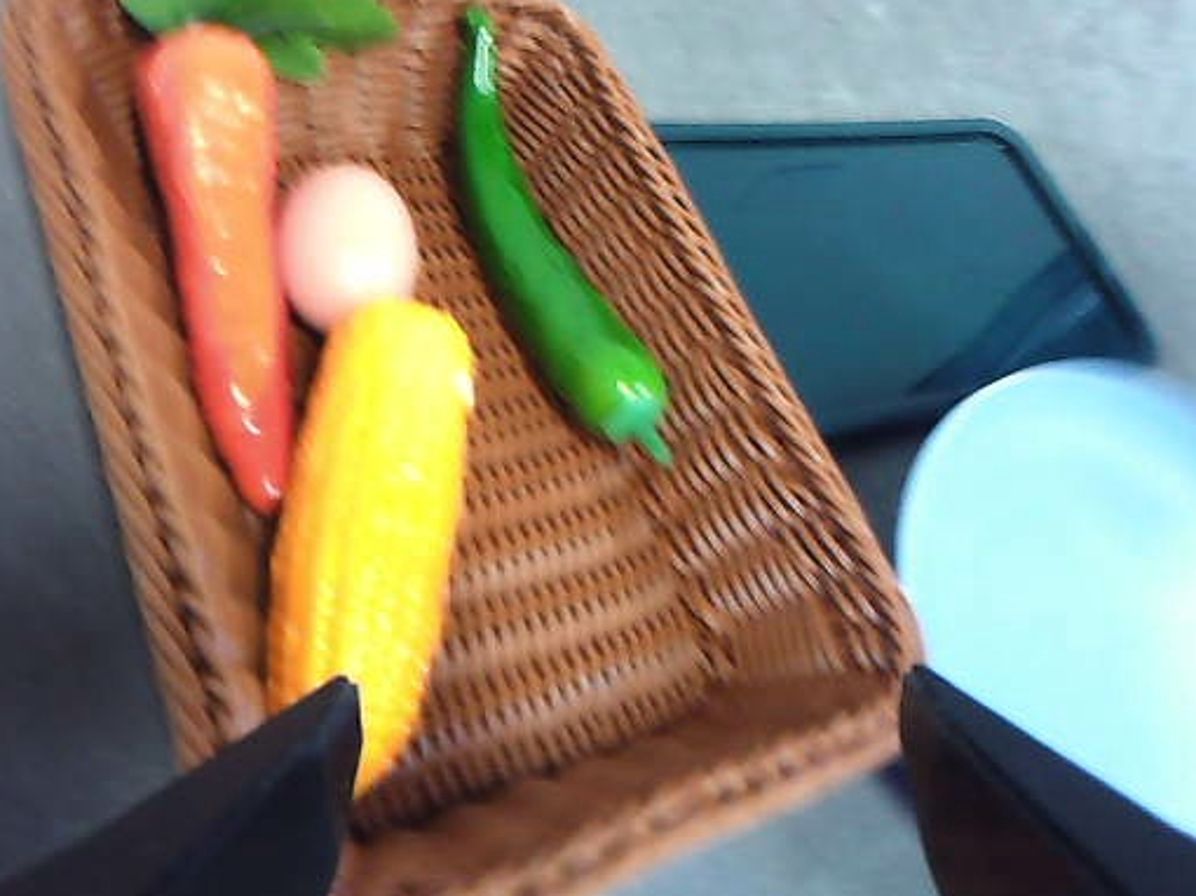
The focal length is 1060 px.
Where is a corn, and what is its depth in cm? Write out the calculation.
Location: (371, 526)
Endpoints: (277, 530), (451, 559)
Apparent size = √((451 − 277)² + (559 − 530)²) = 176 px
True size ≈ 4.6 cm
Distance from the camera = focal length × true size ÷ apparent size = 1060 × 4.6 ÷ 176 = 27.7 cm
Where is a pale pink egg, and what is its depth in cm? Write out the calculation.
Location: (348, 238)
Endpoints: (280, 268), (409, 212)
Apparent size = √((409 − 280)² + (268 − 212)²) = 141 px
True size ≈ 4.4 cm
Distance from the camera = focal length × true size ÷ apparent size = 1060 × 4.4 ÷ 141 = 33.1 cm
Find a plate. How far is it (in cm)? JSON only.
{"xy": [1110, 611], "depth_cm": 43.1}
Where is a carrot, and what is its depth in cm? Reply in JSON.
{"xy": [221, 233], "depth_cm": 31.0}
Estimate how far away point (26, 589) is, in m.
0.291
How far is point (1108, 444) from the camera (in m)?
0.452
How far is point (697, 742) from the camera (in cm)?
30.3
